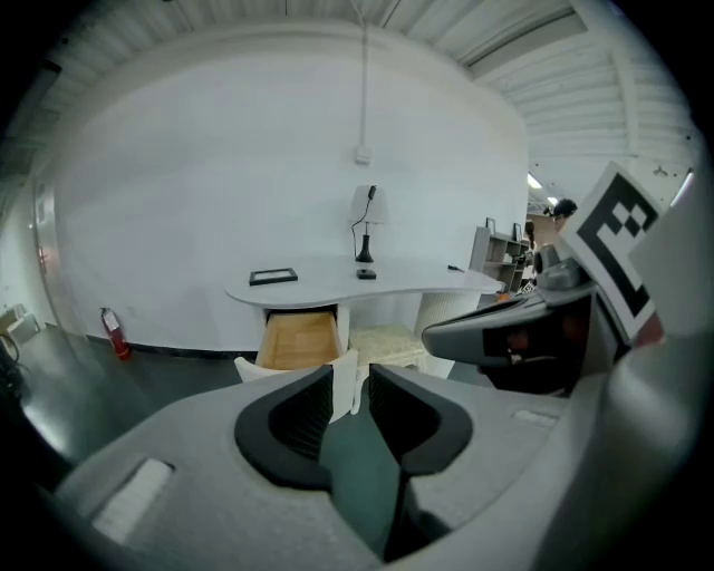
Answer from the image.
Which is at less depth: the spot at pixel (309, 258) or the drawer near (300, 338)?
the drawer near (300, 338)
Depth to the spot at pixel (204, 302), please. (in centimeters)
87.2 cm
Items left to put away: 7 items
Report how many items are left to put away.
There are 7 items left to put away.
Estimate how far from the lens the spot at pixel (404, 250) is. (in centimeters)
109.4 cm
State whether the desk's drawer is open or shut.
Open
Estimate, in the real 3D scene, the distance from the spot at pixel (204, 302) to the drawer near (300, 338). (in centimeters)
81.4 cm
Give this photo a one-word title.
Workspace
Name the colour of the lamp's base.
Black
